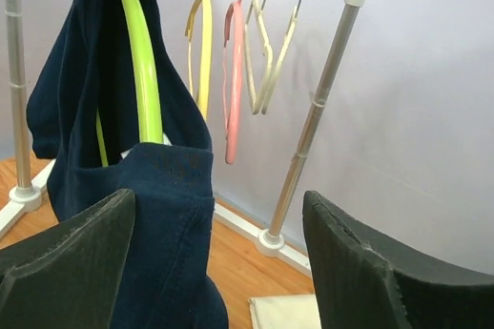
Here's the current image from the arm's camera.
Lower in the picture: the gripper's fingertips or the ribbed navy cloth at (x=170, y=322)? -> the ribbed navy cloth at (x=170, y=322)
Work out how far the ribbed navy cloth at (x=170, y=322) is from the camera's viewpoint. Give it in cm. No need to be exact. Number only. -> 16
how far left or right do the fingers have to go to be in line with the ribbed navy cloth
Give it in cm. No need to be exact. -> left: 2
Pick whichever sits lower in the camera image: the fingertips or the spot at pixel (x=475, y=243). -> the spot at pixel (x=475, y=243)
